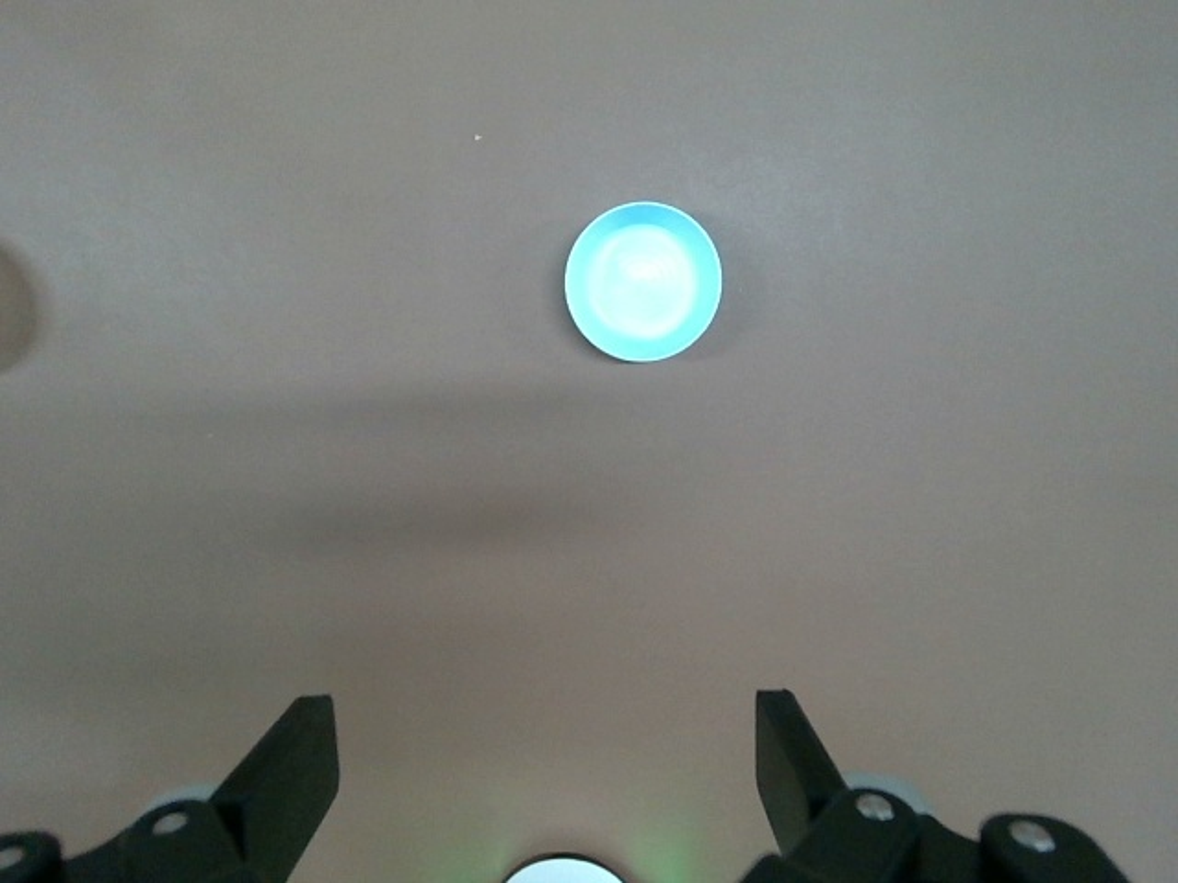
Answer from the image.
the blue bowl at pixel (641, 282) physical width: 123 mm
